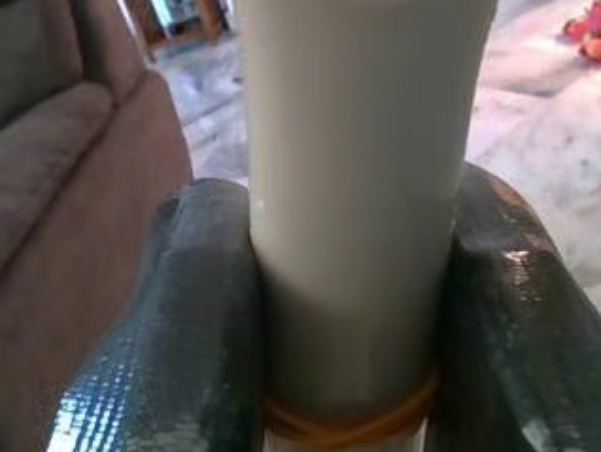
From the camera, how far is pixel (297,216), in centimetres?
Roughly 7.2 centimetres from the viewpoint.

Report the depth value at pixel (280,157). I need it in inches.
I'd estimate 2.7 inches.

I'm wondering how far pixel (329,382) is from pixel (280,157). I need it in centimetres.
I get 2.4 centimetres.

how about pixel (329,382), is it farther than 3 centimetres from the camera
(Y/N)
Y

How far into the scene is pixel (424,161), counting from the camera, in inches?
Somewhere near 2.7 inches.

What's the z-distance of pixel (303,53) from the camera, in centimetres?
Approximately 6.1 centimetres.

